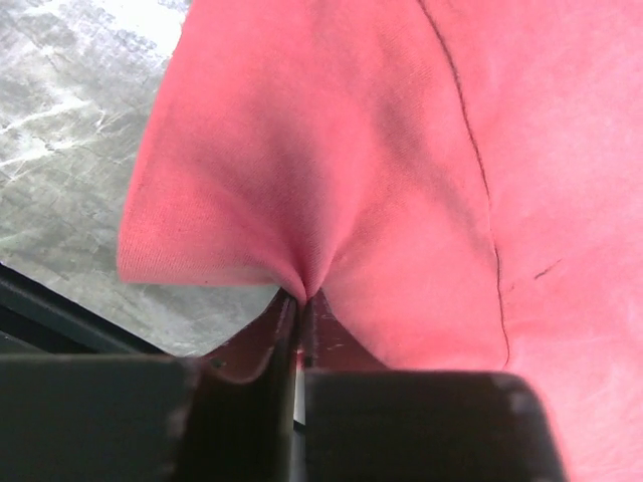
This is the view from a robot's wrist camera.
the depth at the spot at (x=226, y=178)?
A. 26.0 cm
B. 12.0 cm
B.
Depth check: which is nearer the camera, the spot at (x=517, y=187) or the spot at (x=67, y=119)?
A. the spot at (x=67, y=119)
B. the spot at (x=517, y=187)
A.
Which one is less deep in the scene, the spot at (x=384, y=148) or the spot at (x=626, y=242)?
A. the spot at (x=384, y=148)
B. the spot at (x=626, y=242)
A.
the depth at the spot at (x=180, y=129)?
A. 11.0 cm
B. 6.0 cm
A.
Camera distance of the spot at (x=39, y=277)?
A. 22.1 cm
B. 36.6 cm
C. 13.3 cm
C.
